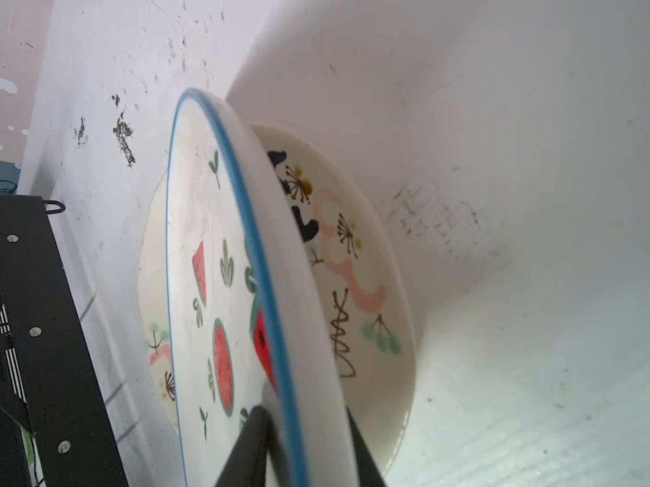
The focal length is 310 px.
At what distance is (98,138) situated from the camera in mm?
286

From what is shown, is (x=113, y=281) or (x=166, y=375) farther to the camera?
(x=113, y=281)

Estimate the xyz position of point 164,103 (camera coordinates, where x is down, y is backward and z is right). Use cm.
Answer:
(-9.9, -22.7, -12.3)

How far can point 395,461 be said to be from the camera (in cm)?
14.8

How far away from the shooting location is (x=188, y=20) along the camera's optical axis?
0.681ft

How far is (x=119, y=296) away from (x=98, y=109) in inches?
6.71

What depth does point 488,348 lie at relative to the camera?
0.414ft

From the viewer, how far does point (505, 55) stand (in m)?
0.117

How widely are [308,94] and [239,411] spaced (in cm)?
14.3

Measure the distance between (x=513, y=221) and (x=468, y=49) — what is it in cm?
6.3

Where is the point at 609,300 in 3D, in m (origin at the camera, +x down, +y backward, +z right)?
(0.017, -0.108, 0.091)

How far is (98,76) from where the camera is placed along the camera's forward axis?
0.279 m

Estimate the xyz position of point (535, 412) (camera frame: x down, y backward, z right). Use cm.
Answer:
(5.8, -12.0, 7.6)

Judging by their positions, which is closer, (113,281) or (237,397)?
(237,397)

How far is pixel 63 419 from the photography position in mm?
238

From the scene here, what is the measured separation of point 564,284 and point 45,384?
0.352 meters

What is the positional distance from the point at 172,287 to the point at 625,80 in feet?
0.738

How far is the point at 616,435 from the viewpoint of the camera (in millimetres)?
109

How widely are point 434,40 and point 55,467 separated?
353 mm

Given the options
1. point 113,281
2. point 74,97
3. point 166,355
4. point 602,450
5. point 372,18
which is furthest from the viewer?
point 74,97

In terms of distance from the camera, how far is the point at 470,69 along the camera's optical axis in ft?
0.404

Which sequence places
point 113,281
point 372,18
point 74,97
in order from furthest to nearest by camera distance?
point 74,97 → point 113,281 → point 372,18
